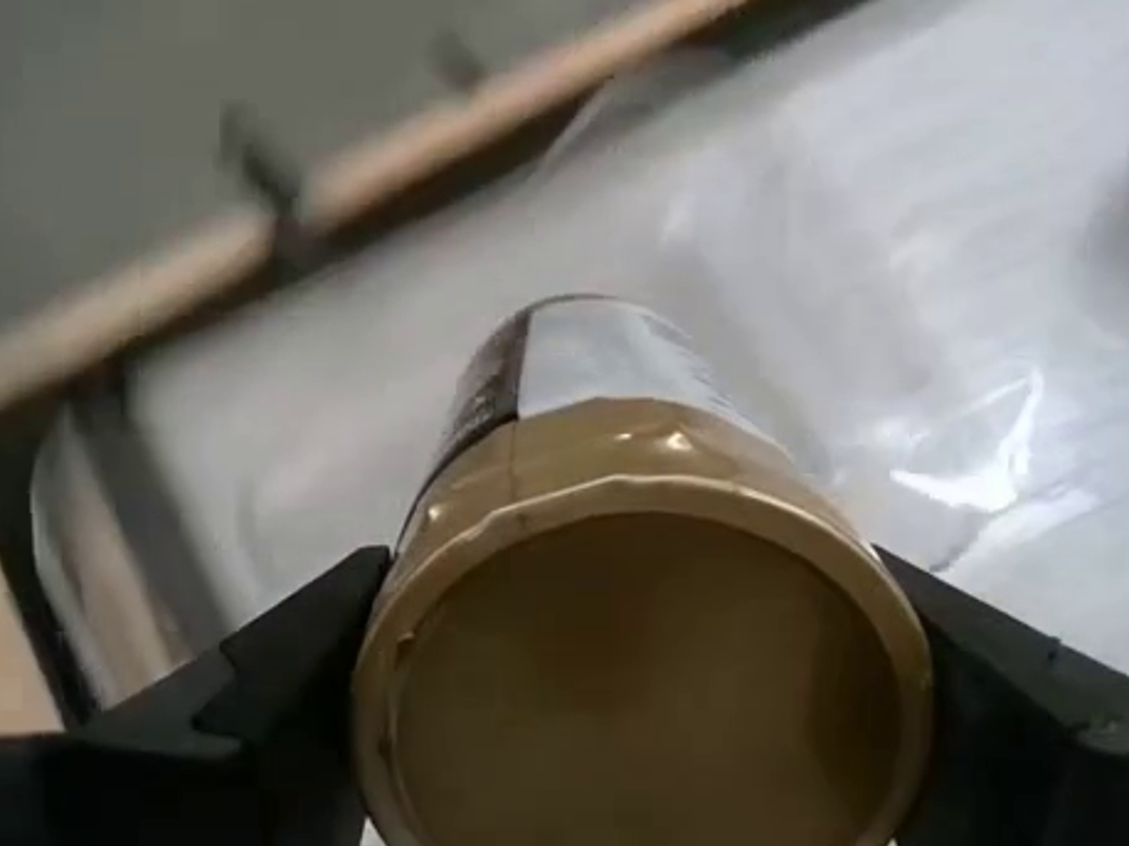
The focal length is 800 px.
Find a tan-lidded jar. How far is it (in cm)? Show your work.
Pixel: (642, 674)
Edge pixels: (380, 591), (900, 591)
Apparent span = 900 − 380 = 520 px
Real span ≈ 4.9 cm
Distance = focal length × real span ÷ apparent span = 800 × 4.9 ÷ 520 = 7.5 cm
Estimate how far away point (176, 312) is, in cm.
35.0
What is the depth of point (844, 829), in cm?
8.4
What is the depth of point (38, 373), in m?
0.349
